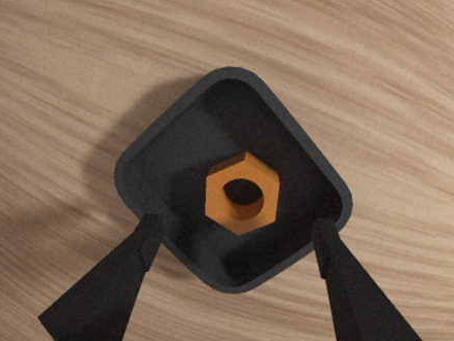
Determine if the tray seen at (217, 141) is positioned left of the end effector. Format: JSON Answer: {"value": true}
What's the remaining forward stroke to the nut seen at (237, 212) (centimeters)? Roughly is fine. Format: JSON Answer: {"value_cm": 3}
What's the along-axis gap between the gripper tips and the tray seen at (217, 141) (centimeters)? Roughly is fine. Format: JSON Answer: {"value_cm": 5}
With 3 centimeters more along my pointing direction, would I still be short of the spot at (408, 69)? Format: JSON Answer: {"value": true}
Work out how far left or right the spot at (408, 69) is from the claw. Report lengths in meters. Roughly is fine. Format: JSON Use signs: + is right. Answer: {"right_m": 0.10}
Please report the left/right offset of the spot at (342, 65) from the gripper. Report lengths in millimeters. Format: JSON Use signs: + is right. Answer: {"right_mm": 59}
